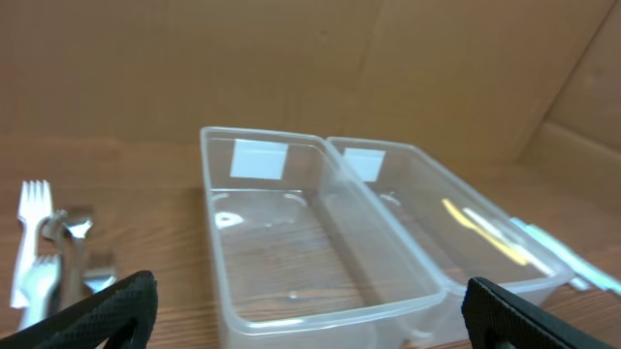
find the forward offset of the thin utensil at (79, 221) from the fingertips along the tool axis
219 mm

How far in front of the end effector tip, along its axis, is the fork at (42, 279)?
139 mm

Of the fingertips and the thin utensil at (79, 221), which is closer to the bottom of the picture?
the fingertips

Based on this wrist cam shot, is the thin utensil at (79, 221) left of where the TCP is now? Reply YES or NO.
YES

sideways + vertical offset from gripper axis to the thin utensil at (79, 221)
left by 259 mm, down by 128 mm

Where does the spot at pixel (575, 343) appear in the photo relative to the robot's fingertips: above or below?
below

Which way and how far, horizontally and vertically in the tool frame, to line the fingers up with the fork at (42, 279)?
left by 241 mm, down by 135 mm

